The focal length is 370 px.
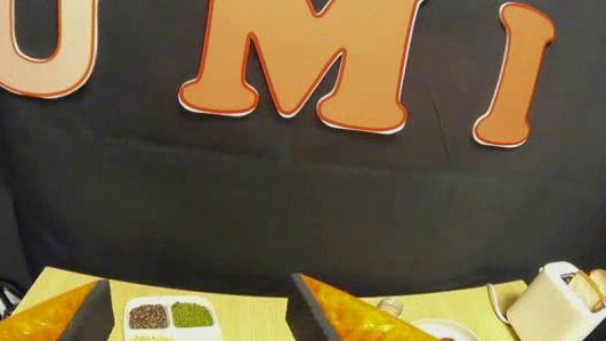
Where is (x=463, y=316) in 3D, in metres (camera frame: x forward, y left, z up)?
(0.682, -0.372, -0.352)

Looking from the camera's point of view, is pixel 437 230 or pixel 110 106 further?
pixel 437 230

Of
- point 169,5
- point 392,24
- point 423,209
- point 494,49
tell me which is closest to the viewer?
point 169,5

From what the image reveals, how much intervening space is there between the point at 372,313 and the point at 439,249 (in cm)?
67.5

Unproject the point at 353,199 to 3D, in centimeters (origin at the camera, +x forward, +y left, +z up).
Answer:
(63.2, -8.9, -5.6)

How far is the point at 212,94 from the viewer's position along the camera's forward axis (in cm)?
50.7

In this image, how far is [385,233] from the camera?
681 millimetres

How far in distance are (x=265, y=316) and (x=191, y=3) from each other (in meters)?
0.603

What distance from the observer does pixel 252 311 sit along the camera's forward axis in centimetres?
62.5

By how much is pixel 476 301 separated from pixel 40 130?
3.286 feet

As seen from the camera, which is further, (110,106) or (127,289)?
(127,289)

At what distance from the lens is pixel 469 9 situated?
515mm

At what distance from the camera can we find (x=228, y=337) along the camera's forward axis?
1.806 ft

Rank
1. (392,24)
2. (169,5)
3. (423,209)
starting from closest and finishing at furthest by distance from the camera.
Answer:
(169,5) → (392,24) → (423,209)

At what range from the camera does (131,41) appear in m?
0.457

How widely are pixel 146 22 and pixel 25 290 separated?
0.897m

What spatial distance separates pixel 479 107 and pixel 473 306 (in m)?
0.484

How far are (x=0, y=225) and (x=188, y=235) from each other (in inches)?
20.23

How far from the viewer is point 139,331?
48.8 centimetres

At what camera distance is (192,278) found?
27.11 inches

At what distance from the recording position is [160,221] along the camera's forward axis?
2.021 ft

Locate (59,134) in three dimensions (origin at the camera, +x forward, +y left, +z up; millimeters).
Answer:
(522, 414, 68)

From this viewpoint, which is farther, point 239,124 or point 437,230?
point 437,230
